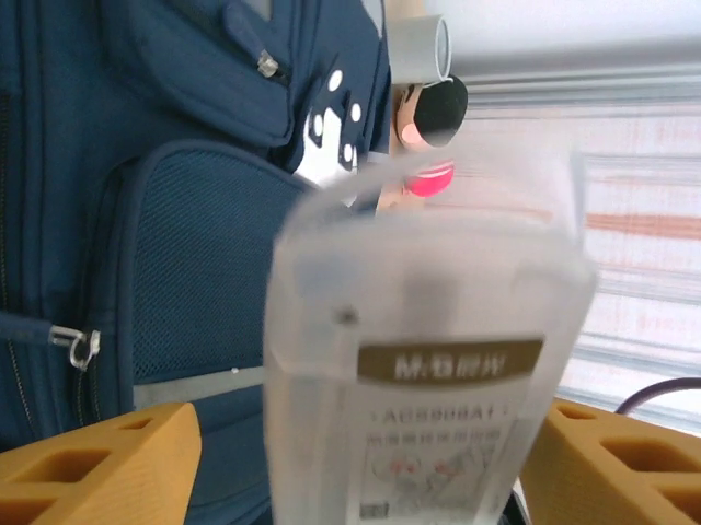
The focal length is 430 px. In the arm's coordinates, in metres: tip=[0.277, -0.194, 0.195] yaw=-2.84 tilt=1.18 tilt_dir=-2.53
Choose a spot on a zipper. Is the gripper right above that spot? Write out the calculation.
Zipper: pixel (27, 415)
Where the gripper would land: (64, 346)
Gap right in the image ≈ -0.005 m
Gap up in the image ≈ -0.025 m
Image right, in the arm's axes = (cos(yaw), sin(yaw)) = (cos(-2.84), sin(-2.84)) = (-0.955, -0.297)
Image up, in the arm's axes = (-sin(yaw), cos(yaw)) = (0.297, -0.955)
Move = gap right × image right + gap up × image up = -0.005 × (-0.955, -0.297) + (-0.025) × (0.297, -0.955) = (-0.003, 0.025) m
Goal = tip + move = (0.277, -0.194) + (-0.003, 0.025) = (0.274, -0.169) m
Length of the move = √((-0.003)² + 0.025²) = 0.025 m
Lined up (within 0.02 m)? 0.025 ≥ 0.02, so no
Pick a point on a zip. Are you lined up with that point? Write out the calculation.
Zip: pixel (239, 38)
Where the gripper would land: (64, 346)
Gap right in the image ≈ 0.097 m
Gap up in the image ≈ 0.120 m
Image right, in the arm's axes = (cos(yaw), sin(yaw)) = (cos(-2.84), sin(-2.84)) = (-0.955, -0.297)
Image up, in the arm's axes = (-sin(yaw), cos(yaw)) = (0.297, -0.955)
Move = gap right × image right + gap up × image up = 0.097 × (-0.955, -0.297) + 0.120 × (0.297, -0.955) = (-0.057, -0.143) m
Goal = tip + move = (0.277, -0.194) + (-0.057, -0.143) = (0.220, -0.337) m
Length of the move = √((-0.057)² + (-0.143)²) = 0.154 m
Lined up (within 0.02 m)? 0.154 ≥ 0.02, so no
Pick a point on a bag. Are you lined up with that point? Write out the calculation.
Bag: pixel (169, 125)
Where the gripper would land: (64, 346)
Gap right in the image ≈ 0.056 m
Gap up in the image ≈ 0.075 m
Image right, in the arm's axes = (cos(yaw), sin(yaw)) = (cos(-2.84), sin(-2.84)) = (-0.955, -0.297)
Image up, in the arm's axes = (-sin(yaw), cos(yaw)) = (0.297, -0.955)
Move = gap right × image right + gap up × image up = 0.056 × (-0.955, -0.297) + 0.075 × (0.297, -0.955) = (-0.031, -0.088) m
Goal = tip + move = (0.277, -0.194) + (-0.031, -0.088) = (0.246, -0.282) m
Length of the move = √((-0.031)² + (-0.088)²) = 0.093 m
Lined up (within 0.02 m)? 0.093 ≥ 0.02, so no
